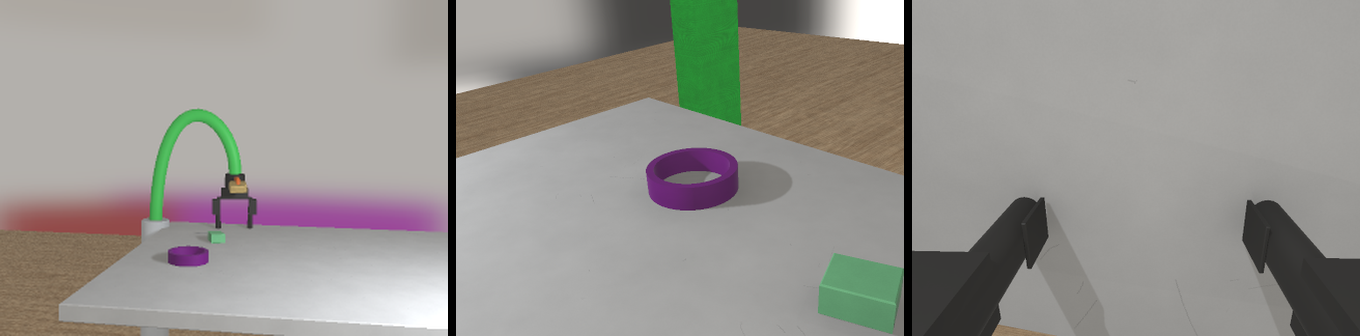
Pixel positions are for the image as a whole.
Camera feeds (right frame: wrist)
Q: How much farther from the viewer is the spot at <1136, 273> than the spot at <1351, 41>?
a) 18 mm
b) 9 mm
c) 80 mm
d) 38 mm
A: d) 38 mm
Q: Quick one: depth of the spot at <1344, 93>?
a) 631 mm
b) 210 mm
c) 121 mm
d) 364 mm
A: c) 121 mm
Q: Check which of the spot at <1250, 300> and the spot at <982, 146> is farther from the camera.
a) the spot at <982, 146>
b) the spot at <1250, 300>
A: b) the spot at <1250, 300>
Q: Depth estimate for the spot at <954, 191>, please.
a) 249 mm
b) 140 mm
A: b) 140 mm
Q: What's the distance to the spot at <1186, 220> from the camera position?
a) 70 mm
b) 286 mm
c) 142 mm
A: c) 142 mm
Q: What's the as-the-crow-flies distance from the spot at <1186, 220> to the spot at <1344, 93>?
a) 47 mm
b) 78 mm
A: b) 78 mm
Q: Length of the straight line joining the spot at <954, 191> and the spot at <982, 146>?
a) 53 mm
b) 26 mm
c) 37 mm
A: b) 26 mm
